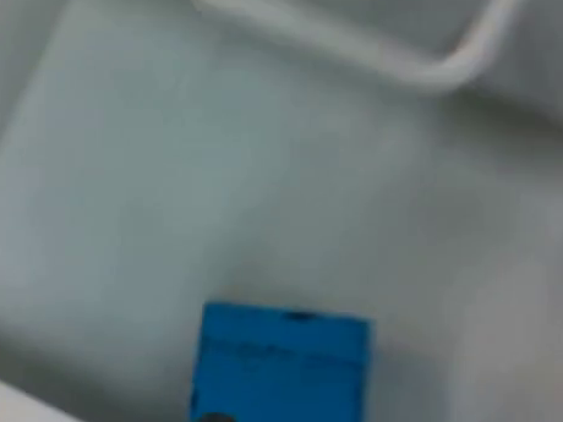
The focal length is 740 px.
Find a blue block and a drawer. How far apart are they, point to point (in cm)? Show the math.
Blue block: at (284, 371), depth ≈ 22.6 cm
Drawer: at (124, 160), depth ≈ 29.7 cm
Difference across the image ≈ 9.3 cm
Depth difference = 29.7 - 22.6 = 7.1 cm
Straight-line distance = √(difference across the image² + depth difference²) = √(9.3² + 7.1²) = 11.7 cm
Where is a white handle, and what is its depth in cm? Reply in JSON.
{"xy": [246, 1], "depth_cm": 17.6}
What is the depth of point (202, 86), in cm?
29.5
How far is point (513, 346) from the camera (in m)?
0.28
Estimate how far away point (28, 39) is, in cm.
30.4
